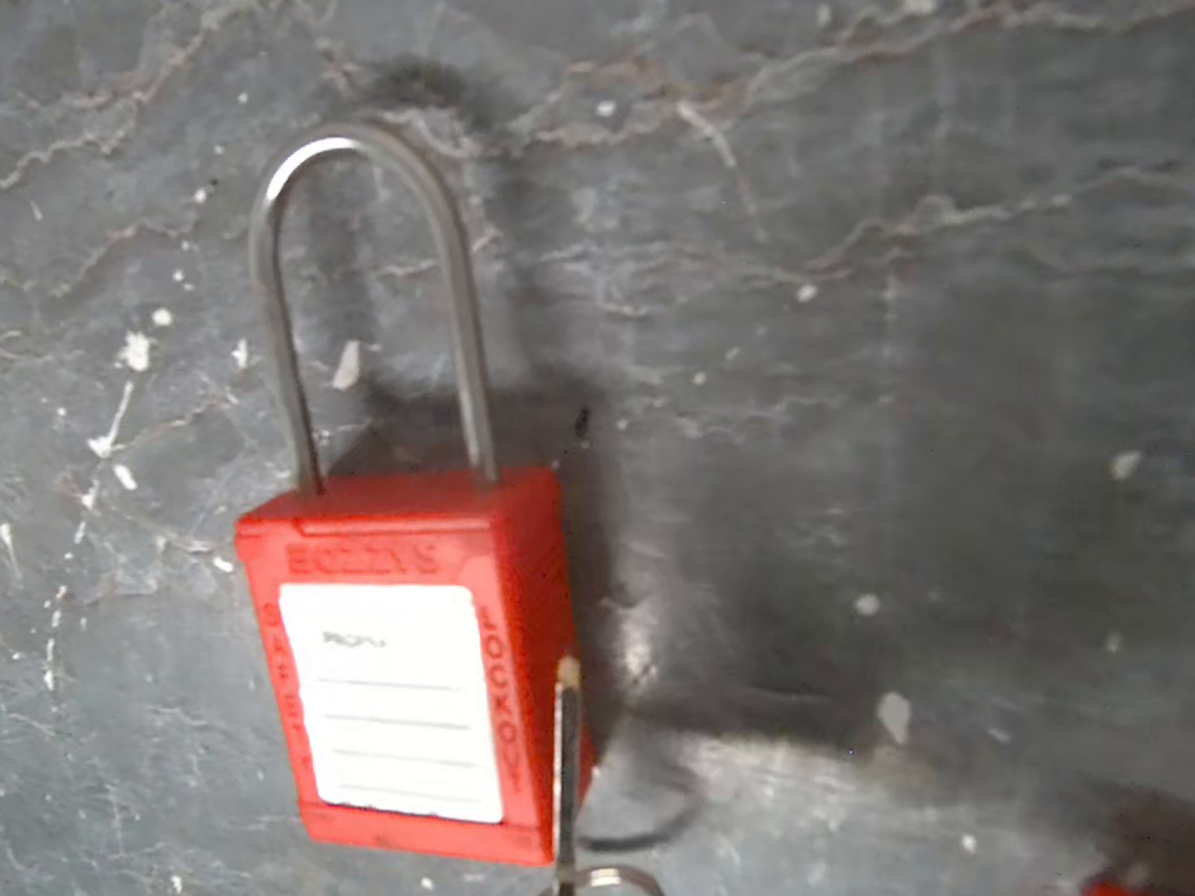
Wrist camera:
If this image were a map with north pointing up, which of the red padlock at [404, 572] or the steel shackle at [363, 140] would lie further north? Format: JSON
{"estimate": "the steel shackle"}
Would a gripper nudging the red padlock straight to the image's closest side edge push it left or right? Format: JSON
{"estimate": "left"}
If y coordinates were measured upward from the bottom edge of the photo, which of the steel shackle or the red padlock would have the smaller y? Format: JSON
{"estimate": "the red padlock"}
